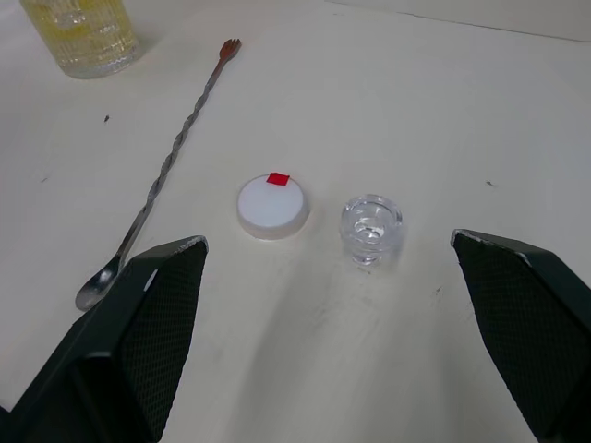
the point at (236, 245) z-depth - 18 centimetres.
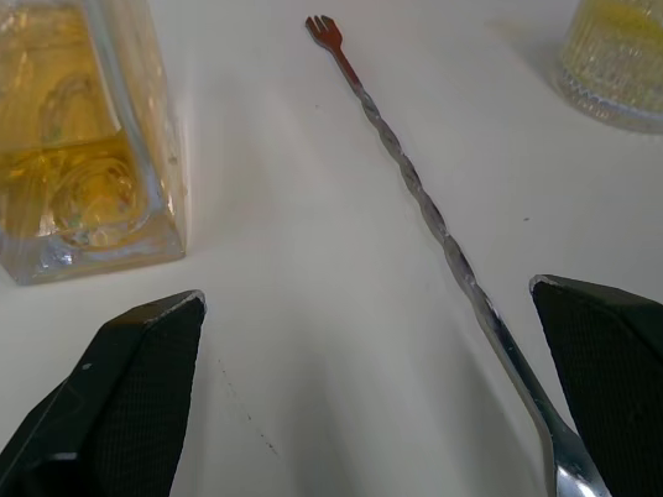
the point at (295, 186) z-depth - 18 centimetres.
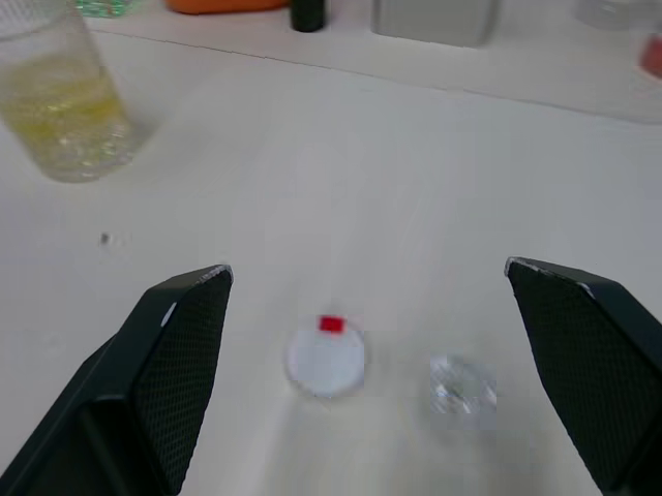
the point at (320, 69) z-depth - 36 centimetres.
